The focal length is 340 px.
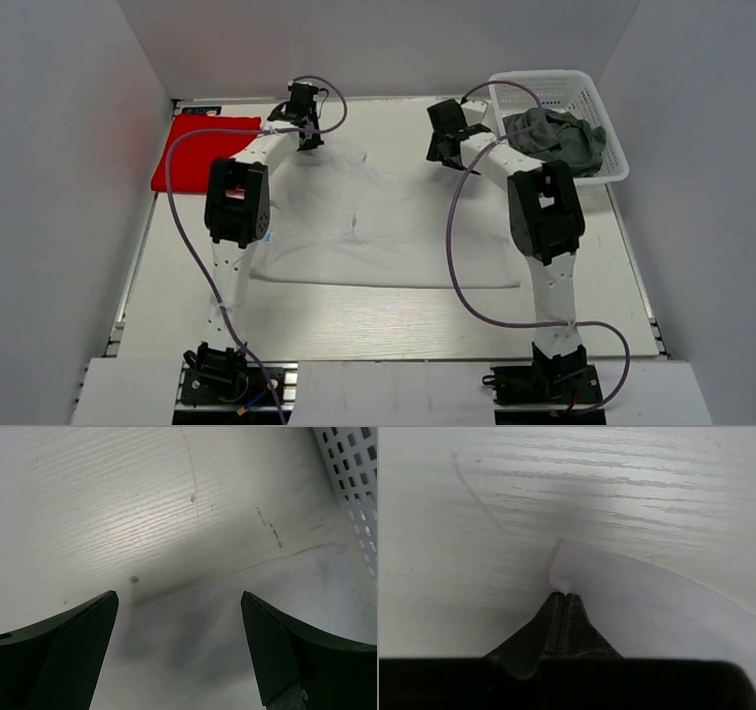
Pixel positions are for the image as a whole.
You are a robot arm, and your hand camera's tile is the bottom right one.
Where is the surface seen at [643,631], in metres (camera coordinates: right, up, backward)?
(0.035, -0.029, -0.156)

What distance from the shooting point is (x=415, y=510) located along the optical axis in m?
0.14

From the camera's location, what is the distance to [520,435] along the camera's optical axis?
138mm

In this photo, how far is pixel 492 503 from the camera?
14.3cm

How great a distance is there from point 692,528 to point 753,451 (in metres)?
0.04

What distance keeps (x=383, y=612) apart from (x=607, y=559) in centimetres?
10.1

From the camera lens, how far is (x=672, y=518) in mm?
143

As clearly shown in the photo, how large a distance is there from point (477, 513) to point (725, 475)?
0.10 metres

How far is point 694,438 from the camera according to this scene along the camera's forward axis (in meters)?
0.14

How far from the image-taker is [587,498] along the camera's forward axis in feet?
0.47

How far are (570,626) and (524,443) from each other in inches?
3.09

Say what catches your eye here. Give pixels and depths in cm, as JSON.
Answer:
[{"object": "white cloth", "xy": [680, 630], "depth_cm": 15.5}]

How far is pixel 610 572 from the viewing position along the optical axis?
149 mm

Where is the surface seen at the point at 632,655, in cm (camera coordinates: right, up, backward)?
(3.0, -4.0, -15.8)

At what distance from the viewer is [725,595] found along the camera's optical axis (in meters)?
0.15
